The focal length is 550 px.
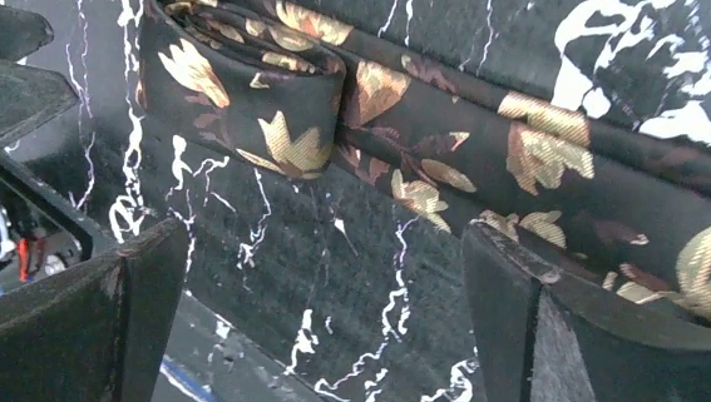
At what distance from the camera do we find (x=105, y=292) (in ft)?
0.323

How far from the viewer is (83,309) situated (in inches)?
3.55

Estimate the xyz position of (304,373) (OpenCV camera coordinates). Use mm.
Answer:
(-26, 87, 279)

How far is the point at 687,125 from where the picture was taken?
0.502ft

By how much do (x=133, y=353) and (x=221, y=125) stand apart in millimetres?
95

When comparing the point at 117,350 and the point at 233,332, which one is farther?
the point at 233,332

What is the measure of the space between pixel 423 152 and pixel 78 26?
0.698 ft

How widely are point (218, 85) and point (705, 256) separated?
0.153 m

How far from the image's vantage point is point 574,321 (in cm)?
8.0

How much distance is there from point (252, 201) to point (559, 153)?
0.147 m

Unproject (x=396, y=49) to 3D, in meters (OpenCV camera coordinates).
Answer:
(0.014, -0.053, 0.187)

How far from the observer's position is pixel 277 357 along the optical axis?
0.940 feet

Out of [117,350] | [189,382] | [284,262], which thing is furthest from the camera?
[189,382]

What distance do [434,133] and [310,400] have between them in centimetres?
17.3

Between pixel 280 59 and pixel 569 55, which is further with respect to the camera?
pixel 280 59

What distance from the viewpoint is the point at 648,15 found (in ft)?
0.486

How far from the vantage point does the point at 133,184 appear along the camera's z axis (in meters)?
0.303

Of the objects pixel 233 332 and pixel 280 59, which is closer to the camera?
pixel 280 59

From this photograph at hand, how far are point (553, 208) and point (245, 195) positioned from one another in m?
0.146

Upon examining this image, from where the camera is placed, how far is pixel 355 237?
0.231 metres

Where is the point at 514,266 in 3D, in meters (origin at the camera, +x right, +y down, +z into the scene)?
(0.031, 0.013, 0.107)

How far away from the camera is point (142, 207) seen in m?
0.306

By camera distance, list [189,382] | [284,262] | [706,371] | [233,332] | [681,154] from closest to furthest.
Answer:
[706,371] < [681,154] < [284,262] < [233,332] < [189,382]
